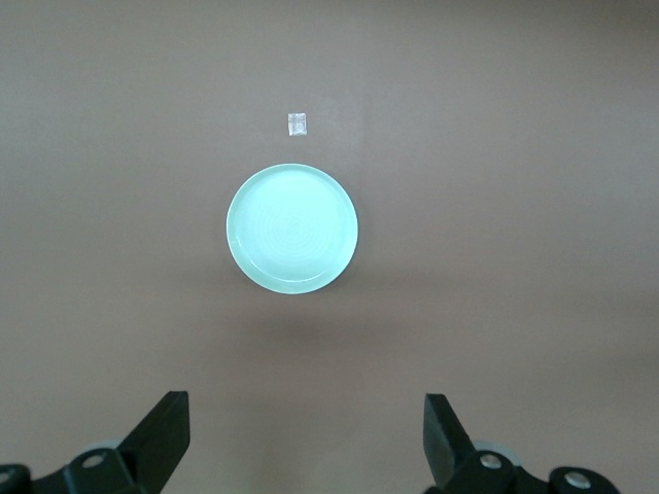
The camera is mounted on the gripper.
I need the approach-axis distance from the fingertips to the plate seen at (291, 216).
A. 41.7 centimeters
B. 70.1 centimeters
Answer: A
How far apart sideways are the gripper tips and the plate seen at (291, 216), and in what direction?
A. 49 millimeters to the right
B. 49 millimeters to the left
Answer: B
